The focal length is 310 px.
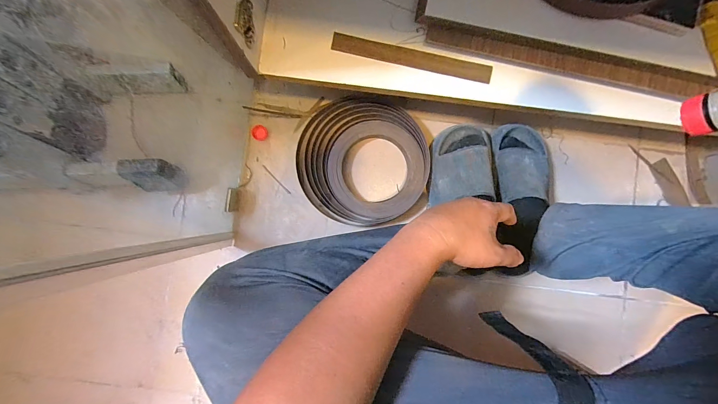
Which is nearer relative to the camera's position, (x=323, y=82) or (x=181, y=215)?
(x=323, y=82)

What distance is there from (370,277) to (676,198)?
0.720 meters

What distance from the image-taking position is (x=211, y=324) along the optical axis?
0.311 meters

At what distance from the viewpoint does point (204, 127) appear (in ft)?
2.107

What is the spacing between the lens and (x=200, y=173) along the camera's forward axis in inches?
25.00

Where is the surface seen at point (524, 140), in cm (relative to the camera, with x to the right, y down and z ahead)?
(31.0, -11.5, 57.3)

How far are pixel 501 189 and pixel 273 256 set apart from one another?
41.0 cm

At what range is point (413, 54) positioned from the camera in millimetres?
474

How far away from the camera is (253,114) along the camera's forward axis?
60.4cm

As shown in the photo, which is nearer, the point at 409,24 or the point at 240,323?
the point at 240,323

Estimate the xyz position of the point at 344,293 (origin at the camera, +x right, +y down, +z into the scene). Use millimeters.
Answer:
(-14, 87, 290)

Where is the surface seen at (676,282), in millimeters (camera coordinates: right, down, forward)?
(396, 101, 382)

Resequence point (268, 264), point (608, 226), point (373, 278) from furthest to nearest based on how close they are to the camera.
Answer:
point (608, 226) > point (268, 264) > point (373, 278)

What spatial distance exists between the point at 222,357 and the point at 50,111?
542 mm

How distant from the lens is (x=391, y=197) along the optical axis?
0.599 meters

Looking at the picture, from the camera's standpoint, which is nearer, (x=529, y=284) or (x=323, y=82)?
(x=323, y=82)

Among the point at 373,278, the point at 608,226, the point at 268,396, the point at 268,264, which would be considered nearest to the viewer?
the point at 268,396

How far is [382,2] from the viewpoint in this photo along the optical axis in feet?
1.558

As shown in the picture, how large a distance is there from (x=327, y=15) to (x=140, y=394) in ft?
2.610

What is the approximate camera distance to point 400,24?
1.564 feet

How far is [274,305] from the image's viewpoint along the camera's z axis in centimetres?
32.2

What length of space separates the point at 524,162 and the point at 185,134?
2.178 ft

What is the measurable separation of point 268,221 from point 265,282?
28.6 cm
